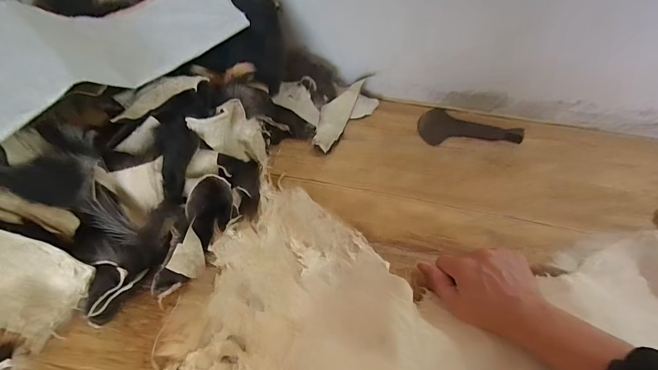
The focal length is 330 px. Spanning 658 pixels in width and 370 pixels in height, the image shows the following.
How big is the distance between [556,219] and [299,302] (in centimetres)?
35.1

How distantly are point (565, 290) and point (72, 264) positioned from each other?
496 mm

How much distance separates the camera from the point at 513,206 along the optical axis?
0.455 metres

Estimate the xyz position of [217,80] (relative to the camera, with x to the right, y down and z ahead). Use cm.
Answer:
(-16.8, -15.9, 50.6)

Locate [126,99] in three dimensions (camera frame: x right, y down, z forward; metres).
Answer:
(-0.265, -0.112, 0.439)

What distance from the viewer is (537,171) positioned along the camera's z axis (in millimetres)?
512

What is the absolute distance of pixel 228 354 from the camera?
29.0 cm

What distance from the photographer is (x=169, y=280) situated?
345mm

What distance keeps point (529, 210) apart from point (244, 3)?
0.522m

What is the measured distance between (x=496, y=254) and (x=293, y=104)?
398mm

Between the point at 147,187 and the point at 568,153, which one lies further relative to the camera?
the point at 568,153

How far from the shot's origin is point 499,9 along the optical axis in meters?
0.541

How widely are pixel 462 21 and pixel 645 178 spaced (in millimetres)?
374

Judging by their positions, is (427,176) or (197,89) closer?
(197,89)

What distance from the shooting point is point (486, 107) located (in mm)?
633

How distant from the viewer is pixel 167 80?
0.442 meters

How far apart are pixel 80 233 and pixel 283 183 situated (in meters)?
0.239

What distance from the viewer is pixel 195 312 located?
0.305 meters

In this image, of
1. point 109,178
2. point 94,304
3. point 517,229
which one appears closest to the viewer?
point 94,304

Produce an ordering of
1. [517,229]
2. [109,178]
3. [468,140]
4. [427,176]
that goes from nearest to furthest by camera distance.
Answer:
[109,178] → [517,229] → [427,176] → [468,140]

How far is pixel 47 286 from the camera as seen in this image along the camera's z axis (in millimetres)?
322

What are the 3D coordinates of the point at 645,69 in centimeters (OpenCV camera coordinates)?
(49.4, -18.0, 52.1)
